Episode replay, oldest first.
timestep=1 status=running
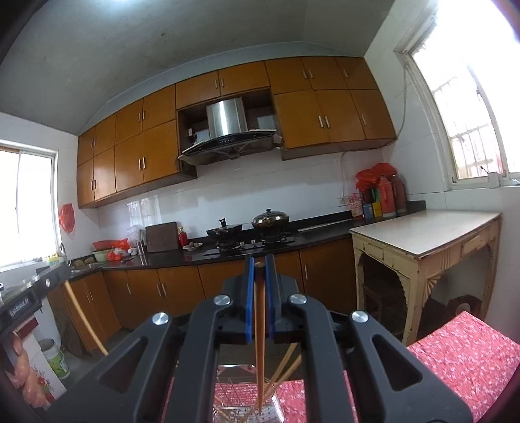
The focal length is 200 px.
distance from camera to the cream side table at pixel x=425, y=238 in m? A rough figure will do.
0.6
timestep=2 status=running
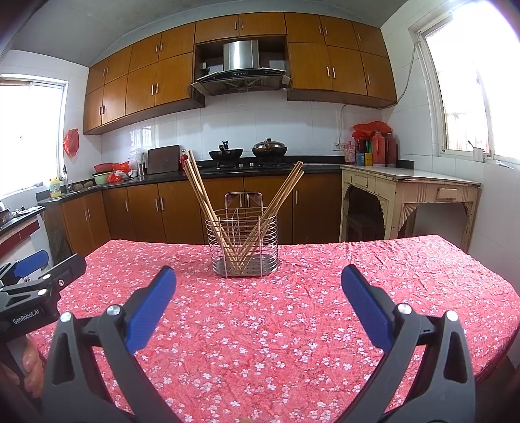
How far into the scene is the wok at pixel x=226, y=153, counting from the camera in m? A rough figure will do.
1.6
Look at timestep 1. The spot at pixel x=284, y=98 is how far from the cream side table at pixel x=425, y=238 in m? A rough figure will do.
1.5
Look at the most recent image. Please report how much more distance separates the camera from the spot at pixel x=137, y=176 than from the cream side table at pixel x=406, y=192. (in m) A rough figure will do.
1.2
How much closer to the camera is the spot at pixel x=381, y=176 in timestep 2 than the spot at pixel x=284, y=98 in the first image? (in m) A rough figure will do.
0.7
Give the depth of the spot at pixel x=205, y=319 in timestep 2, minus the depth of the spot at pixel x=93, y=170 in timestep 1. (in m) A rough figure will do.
-1.4
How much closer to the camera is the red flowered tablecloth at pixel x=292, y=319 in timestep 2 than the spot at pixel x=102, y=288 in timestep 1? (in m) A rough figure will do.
1.1
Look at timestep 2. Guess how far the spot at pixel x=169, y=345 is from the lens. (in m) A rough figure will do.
0.2
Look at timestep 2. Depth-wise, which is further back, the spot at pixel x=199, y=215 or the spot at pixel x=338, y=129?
spot at pixel x=338, y=129
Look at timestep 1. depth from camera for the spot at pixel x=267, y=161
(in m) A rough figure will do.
1.9
